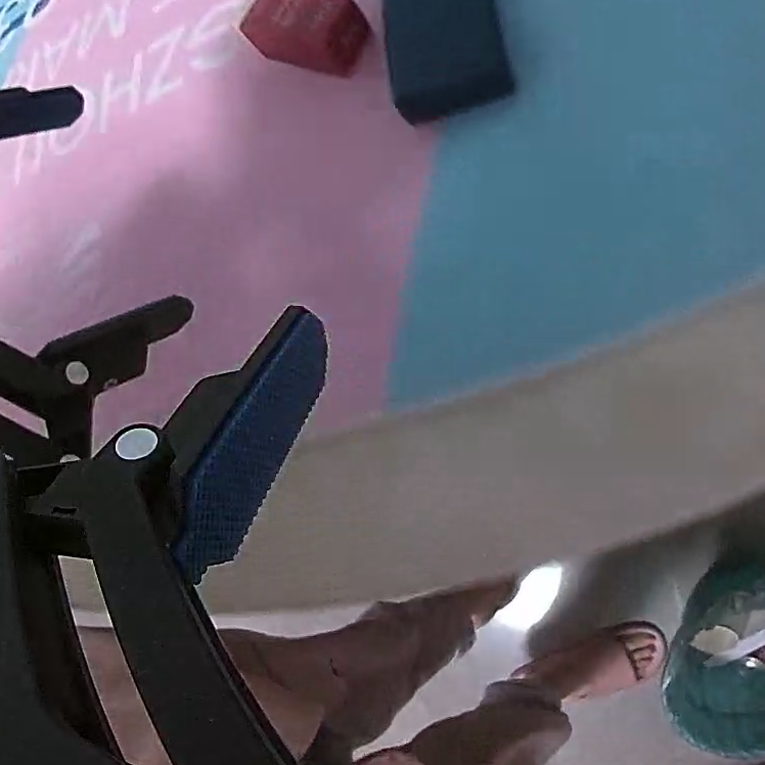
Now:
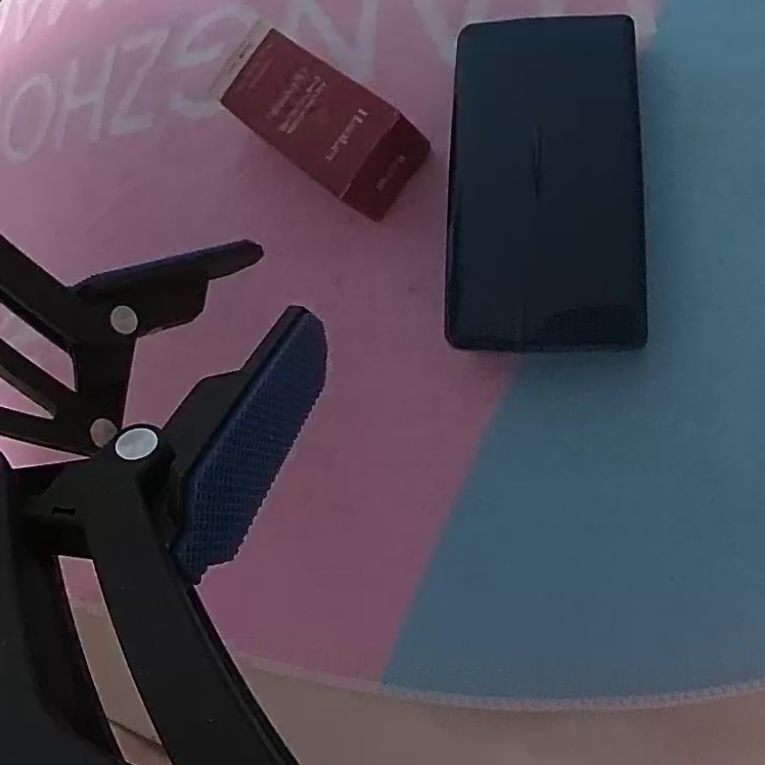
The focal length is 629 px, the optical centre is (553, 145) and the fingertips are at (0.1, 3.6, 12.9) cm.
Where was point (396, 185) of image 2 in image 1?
[354, 47]
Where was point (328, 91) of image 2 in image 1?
[305, 0]
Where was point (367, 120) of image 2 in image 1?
[331, 6]
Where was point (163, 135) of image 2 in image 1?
[189, 87]
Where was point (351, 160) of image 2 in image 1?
[324, 31]
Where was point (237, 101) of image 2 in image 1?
[248, 24]
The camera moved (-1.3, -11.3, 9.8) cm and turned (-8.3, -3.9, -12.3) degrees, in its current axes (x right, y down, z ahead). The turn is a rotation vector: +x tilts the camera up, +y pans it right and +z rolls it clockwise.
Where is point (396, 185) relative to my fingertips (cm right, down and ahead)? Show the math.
Match in image 1: (354, 47)
Lens distortion: small
With the camera's turn undone = (354, 47) rotated by (8.3, 3.9, 12.3) degrees = (429, -83)
Disparity in y = -83 - 185 = -268 px
Pixels from centre = -83 - 145 = -228 px
Depth = (focal length × move down - pixels from centre × move ahead) / disparity = (629 × (-11.3) - (-228) × 9.8) / (-268) = (-7107.7 - (-2234.4)) / (-268) = -4873.3 / (-268) = 18.2 cm
Right of the camera = (x - centre x) × depth / focal length = (396 - 553) × 18.2 / 629 = -4.5 cm
Down from the camera = (y - centre y) × depth / focal length = (185 - 145) × 18.2 / 629 = 1.2 cm
Offset = (right, down, depth) - fingertips = (-4.5, 1.2, 18.2) - (0.1, 3.6, 12.9) = (-4.6, -2.4, 5.3) cm
Is that point where the fingertips would close? no
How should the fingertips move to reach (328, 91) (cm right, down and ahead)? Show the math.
Match in image 1: (305, 0)
Lens distortion: too large to triangulate
Depth ≈ 16.9 cm
Right of the camera ≈ -6.3 cm
Down from the camera ≈ -1.5 cm
Offset = (right, down, depth) - fingertips = (-6.3, -1.5, 16.9) - (0.1, 3.6, 12.9) = (-6.4, -5.1, 4.0) cm
Is that point where the fingertips would close? no
